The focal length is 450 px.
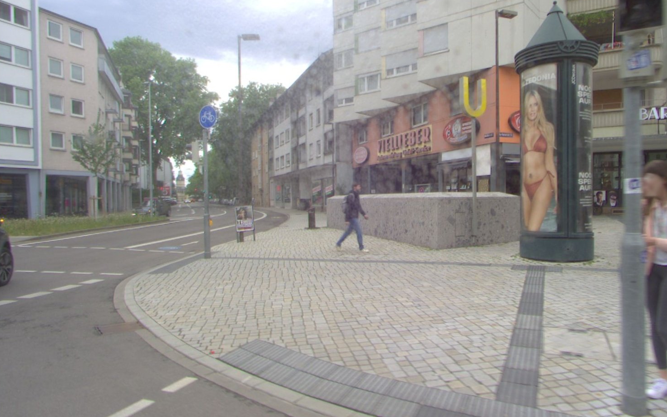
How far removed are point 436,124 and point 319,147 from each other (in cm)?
1904

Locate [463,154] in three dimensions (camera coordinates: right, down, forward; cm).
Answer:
(666, -262, 2226)

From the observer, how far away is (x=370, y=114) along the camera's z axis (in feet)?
104

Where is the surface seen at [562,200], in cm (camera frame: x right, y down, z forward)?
(473, -16, 886)

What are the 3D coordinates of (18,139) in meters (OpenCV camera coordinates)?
(-22.98, -4.90, 34.45)

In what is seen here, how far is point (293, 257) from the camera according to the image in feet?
37.4

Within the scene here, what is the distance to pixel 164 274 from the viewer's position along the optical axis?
387 inches

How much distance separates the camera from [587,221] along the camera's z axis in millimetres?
8938

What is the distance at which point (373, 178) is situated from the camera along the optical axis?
33778mm

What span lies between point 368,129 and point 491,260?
82.1ft

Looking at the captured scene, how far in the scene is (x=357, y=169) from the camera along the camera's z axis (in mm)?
36597

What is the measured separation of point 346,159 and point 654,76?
34.4 metres

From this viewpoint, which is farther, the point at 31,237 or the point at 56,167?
the point at 56,167

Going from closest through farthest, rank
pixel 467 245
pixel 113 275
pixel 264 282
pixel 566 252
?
pixel 264 282 < pixel 566 252 < pixel 113 275 < pixel 467 245

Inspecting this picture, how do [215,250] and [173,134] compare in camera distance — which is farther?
[173,134]

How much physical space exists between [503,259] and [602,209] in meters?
14.9

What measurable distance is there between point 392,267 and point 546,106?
4.56 metres

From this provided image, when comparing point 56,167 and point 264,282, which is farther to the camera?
point 56,167

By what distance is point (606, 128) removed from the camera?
20.3 metres

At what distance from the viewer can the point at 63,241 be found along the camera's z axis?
16669 millimetres

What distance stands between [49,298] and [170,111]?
7732cm

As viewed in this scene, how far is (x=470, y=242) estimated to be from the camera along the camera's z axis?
11925 millimetres

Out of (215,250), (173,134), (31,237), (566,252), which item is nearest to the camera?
(566,252)
